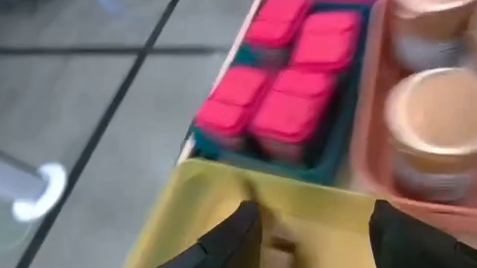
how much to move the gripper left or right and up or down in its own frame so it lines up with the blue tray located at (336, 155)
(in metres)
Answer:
To line the gripper up with the blue tray located at (336, 155) in its own frame, it should move 0.029 m to the right and 0.023 m down.
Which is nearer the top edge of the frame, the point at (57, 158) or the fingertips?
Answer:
The point at (57, 158) is closer to the top edge than the fingertips.
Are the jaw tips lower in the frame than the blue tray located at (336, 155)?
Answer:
Yes.
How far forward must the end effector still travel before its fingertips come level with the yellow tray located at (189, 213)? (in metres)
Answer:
Still 0.160 m.
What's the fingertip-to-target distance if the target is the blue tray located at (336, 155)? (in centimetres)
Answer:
Close to 14.1 cm.
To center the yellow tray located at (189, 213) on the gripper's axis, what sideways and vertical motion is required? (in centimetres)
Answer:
It's 9.8 cm to the left and 8.8 cm down.
